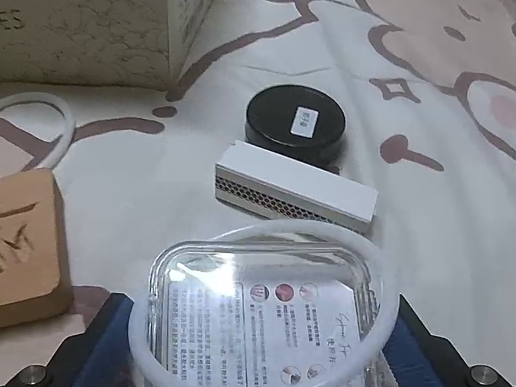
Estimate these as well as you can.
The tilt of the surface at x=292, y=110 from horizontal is 3 deg.
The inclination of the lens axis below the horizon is 51 deg.
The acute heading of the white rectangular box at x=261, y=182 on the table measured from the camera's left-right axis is 23 deg.
